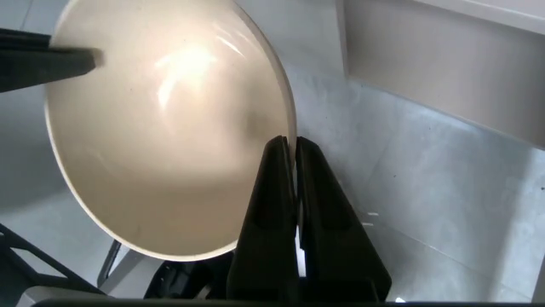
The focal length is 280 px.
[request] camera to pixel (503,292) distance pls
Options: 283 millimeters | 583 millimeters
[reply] 583 millimeters
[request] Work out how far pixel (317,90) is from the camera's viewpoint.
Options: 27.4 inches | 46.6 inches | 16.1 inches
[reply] 27.4 inches
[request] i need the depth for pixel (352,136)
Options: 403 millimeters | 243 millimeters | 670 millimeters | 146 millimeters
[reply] 670 millimeters
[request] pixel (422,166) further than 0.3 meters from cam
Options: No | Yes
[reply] Yes
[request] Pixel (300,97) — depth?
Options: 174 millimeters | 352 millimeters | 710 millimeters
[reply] 710 millimeters
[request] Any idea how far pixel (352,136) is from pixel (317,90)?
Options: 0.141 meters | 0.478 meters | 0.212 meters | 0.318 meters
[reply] 0.141 meters
